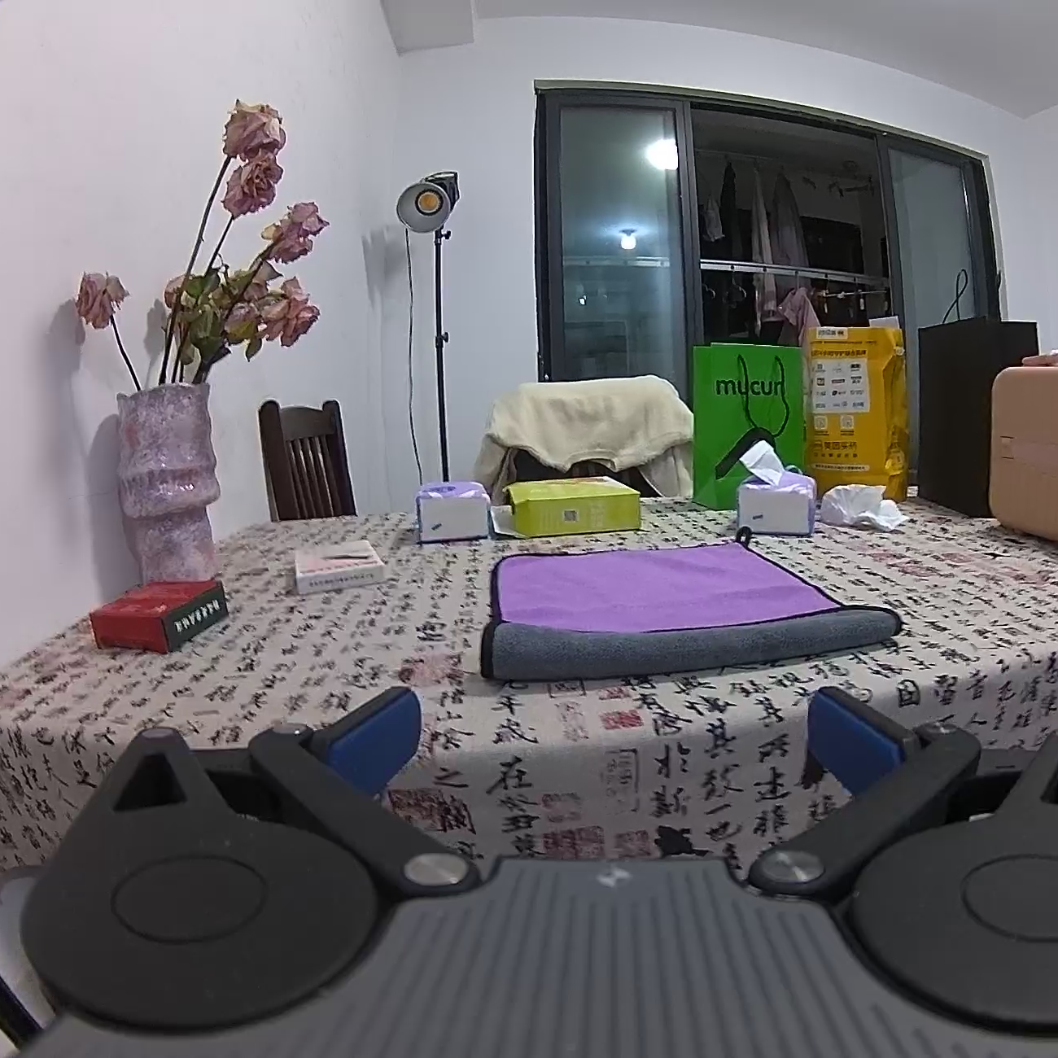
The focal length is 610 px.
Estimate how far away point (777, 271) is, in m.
3.321
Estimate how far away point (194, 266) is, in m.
0.724
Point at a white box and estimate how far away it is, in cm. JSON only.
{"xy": [339, 566], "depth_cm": 60.7}
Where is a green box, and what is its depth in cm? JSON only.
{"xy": [573, 507], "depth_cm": 83.2}
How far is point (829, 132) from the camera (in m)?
2.453
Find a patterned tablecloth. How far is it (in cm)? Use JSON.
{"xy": [295, 652], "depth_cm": 43.6}
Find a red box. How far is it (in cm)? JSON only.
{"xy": [160, 617], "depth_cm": 40.9}
